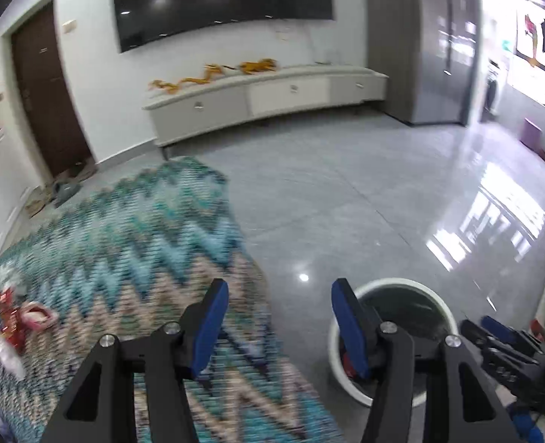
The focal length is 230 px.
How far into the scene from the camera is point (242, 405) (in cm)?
11.8

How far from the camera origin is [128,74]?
1.123 meters

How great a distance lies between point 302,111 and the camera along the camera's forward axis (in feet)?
5.791

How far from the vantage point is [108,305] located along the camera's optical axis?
0.578 feet

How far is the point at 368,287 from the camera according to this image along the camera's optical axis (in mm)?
384

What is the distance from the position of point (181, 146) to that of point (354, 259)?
1.383m

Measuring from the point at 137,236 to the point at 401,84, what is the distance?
1983mm

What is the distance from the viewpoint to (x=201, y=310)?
3.44 inches

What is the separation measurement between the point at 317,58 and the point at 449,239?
1624 mm

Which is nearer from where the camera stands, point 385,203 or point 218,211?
point 218,211

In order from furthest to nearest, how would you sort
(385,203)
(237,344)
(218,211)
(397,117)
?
(397,117) → (385,203) → (218,211) → (237,344)

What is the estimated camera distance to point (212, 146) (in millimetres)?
1453

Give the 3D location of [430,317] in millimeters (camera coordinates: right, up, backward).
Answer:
(309, -189, -351)

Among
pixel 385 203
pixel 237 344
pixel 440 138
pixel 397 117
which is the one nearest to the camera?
pixel 237 344

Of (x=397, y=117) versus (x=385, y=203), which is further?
(x=397, y=117)

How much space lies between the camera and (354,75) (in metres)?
1.416

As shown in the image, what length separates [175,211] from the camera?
261 mm

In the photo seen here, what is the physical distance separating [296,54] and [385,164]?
1112 millimetres

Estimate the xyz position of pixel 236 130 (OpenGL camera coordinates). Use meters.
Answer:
(-0.262, 0.655, -1.583)

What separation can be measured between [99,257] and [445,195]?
131.2 centimetres

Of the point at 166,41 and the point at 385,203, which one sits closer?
the point at 385,203

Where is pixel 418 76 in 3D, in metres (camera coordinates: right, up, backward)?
(1.071, 1.082, -1.209)

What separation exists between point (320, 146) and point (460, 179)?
896mm
